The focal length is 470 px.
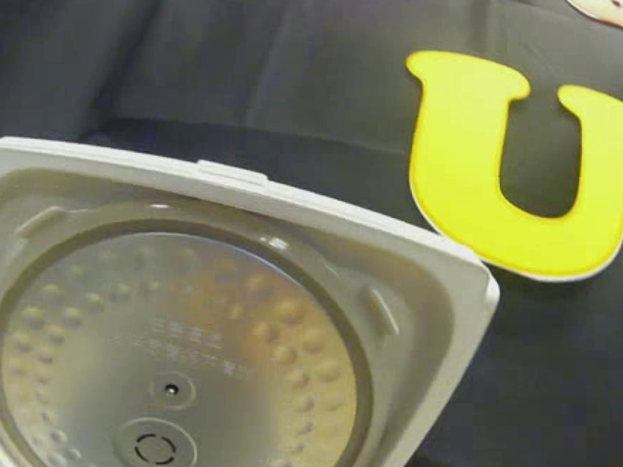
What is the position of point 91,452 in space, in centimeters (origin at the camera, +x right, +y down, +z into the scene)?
(-10.1, 11.8, 17.5)

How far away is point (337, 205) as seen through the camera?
0.171 m

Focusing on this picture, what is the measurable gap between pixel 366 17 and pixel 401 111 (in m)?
0.189

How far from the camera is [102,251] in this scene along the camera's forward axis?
16.0 cm

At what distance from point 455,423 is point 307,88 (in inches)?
20.56

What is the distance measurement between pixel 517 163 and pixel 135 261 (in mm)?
508

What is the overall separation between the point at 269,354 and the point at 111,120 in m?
0.675

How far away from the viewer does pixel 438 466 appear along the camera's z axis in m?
0.485

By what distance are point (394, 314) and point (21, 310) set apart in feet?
0.502

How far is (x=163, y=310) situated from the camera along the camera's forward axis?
171 millimetres

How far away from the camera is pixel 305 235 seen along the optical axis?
16.9 cm

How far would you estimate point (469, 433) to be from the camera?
1.599 ft

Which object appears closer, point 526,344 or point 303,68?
point 526,344

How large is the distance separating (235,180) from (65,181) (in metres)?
0.062

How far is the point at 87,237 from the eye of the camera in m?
0.157

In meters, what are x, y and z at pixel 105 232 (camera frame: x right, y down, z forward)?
(-0.075, -0.002, 0.158)

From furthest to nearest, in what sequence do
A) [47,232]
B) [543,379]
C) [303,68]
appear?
[303,68]
[543,379]
[47,232]

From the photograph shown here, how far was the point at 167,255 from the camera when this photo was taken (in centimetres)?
16.4

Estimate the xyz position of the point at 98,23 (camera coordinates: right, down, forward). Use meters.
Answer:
(-0.323, -0.448, 0.674)

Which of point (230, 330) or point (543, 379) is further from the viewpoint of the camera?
point (543, 379)

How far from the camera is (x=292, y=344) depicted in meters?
0.176

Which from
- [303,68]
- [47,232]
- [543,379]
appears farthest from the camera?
[303,68]
